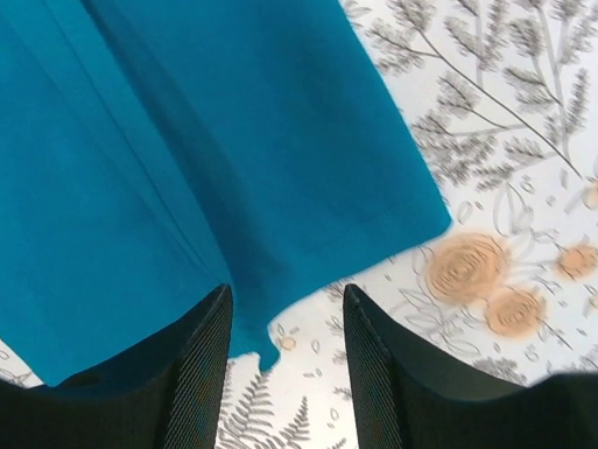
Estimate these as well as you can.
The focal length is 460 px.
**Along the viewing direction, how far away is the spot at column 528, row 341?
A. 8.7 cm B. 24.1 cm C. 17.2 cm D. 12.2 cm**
B

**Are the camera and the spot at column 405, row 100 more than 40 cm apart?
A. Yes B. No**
B

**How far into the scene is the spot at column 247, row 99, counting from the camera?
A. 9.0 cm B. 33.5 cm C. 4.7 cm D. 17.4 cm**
D

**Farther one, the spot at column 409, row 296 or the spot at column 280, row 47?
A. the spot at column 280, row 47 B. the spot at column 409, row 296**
B

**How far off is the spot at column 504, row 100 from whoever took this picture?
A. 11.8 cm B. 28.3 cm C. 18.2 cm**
C

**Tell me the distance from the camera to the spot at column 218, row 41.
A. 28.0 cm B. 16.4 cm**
B

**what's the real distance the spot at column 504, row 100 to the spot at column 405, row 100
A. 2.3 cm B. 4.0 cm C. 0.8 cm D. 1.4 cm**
B

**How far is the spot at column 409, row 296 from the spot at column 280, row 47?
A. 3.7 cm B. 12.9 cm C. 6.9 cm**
B

